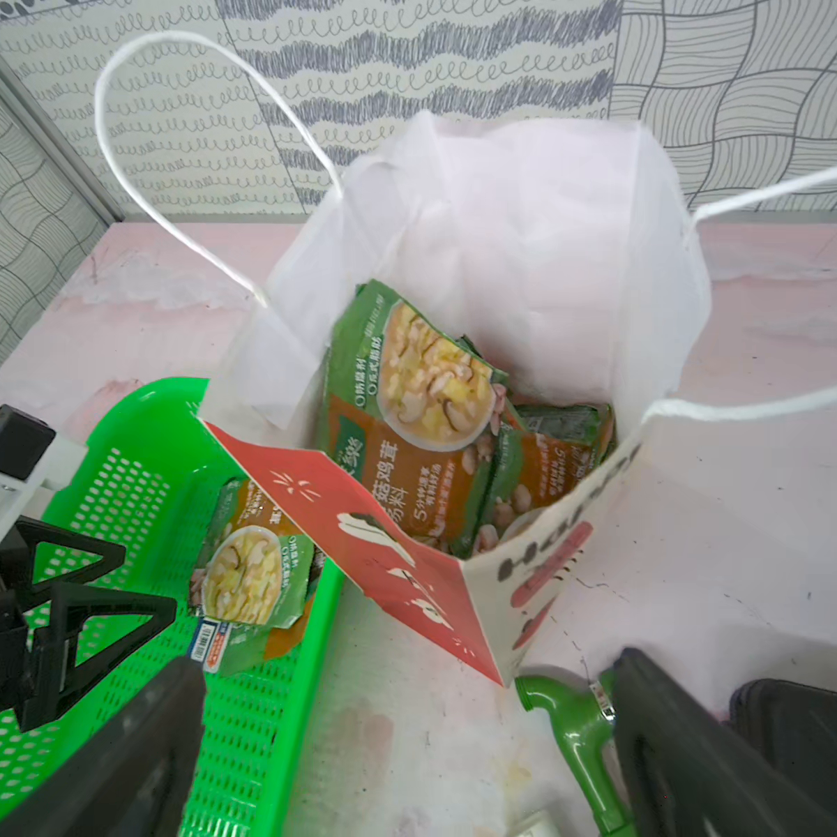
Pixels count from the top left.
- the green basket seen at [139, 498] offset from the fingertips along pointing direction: 0.29 metres
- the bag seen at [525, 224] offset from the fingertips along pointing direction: 0.22 metres
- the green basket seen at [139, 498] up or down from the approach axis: Down
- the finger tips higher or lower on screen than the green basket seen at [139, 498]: Lower
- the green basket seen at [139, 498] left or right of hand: Left
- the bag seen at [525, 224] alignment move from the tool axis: Right by 0.07 metres, up by 0.06 metres
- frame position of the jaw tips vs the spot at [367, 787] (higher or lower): Higher
